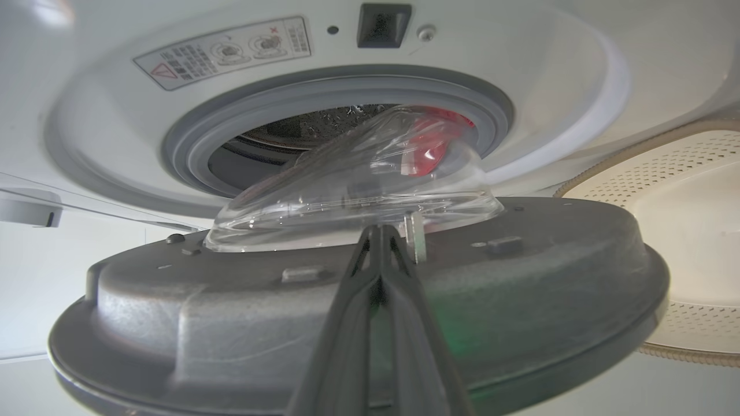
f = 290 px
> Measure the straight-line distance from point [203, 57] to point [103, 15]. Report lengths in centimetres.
3.3 cm
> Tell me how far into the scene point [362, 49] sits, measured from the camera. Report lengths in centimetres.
12.5 cm
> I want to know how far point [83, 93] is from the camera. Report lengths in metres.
0.121 m
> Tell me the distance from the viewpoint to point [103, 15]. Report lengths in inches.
3.4 in
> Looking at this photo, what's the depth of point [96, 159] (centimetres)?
18.3 cm
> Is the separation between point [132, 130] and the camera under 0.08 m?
no
